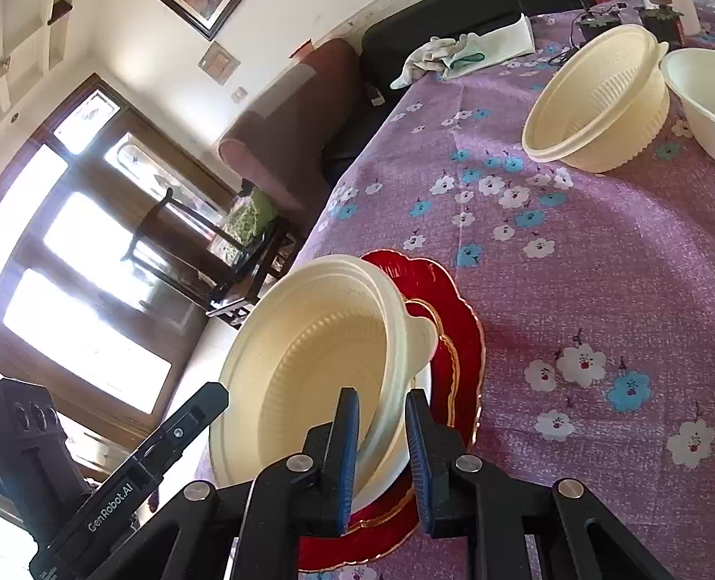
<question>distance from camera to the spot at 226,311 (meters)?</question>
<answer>1.444</answer>
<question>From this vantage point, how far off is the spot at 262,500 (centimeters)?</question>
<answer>6.2</answer>
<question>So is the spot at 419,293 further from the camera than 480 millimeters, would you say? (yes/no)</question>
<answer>no</answer>
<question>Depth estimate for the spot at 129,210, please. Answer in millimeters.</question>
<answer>2426</answer>
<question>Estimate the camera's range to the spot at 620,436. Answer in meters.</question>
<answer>0.108</answer>
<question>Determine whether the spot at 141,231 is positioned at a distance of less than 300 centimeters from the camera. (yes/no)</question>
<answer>yes</answer>
